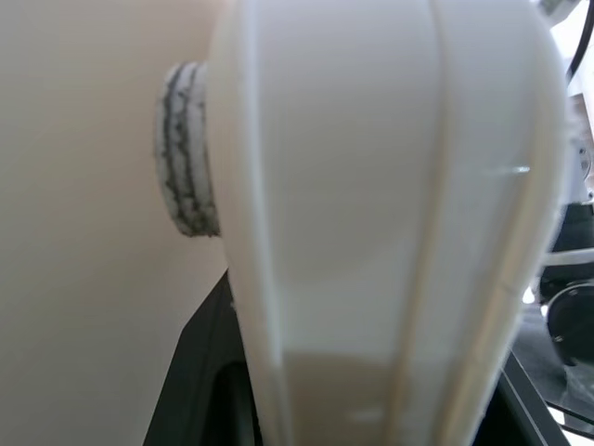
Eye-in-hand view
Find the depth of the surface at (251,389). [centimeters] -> 6.2 centimeters
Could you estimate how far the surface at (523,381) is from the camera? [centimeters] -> 6.3 centimeters
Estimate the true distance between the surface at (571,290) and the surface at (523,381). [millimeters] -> 269 millimeters
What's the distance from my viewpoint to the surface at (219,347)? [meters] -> 0.063 meters
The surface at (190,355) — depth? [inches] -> 2.5 inches
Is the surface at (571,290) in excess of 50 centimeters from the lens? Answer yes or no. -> no
